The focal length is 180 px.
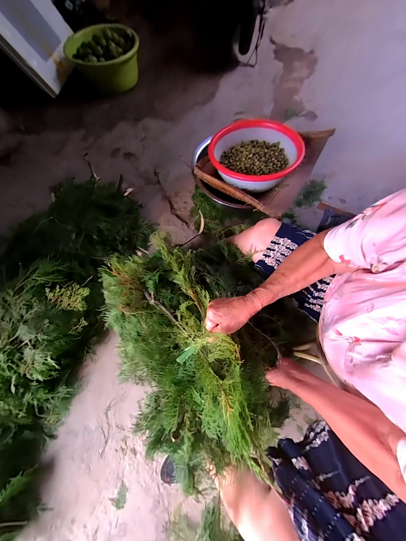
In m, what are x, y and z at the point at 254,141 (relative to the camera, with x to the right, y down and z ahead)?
(0.233, -0.584, 0.802)

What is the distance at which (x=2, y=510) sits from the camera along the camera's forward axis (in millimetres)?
507

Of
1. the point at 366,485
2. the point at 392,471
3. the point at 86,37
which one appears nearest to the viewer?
the point at 392,471

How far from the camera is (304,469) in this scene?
0.306m

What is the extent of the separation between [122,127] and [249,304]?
1389mm

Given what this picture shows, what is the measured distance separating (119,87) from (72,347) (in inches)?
60.24

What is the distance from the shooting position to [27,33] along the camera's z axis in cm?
97.4

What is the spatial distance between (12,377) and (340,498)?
0.857 metres

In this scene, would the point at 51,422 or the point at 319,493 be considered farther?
the point at 51,422

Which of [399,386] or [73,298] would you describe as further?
[73,298]

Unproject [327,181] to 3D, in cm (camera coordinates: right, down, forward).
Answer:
(66.7, -48.1, 95.4)

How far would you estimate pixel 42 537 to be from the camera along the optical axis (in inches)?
20.70

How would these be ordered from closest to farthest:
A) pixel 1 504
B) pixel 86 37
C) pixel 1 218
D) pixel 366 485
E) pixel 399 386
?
pixel 399 386
pixel 366 485
pixel 1 504
pixel 1 218
pixel 86 37

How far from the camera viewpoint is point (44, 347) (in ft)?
1.893

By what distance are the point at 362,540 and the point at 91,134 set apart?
1.852 m

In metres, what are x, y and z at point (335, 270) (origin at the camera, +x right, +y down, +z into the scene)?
(0.254, 0.001, 0.339)

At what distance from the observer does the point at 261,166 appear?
71.4 cm

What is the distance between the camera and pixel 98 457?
596mm

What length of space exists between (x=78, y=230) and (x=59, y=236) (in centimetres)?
7.2

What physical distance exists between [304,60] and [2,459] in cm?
272.9

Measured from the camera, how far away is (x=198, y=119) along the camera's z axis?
1.064 metres

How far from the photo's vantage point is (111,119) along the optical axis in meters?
1.123

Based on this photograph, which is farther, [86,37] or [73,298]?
[86,37]
